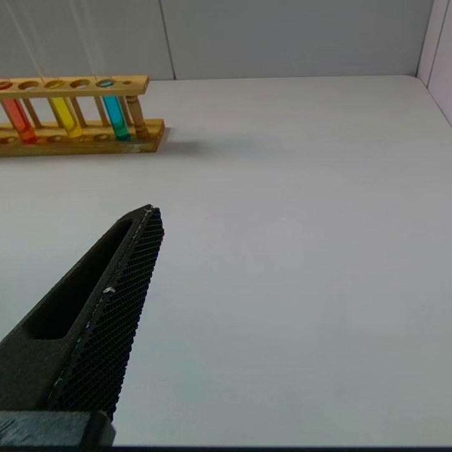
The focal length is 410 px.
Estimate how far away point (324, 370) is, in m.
0.280
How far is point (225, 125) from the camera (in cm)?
59.6
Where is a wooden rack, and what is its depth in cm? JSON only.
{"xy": [15, 146], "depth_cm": 51.1}
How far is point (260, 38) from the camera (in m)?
0.692
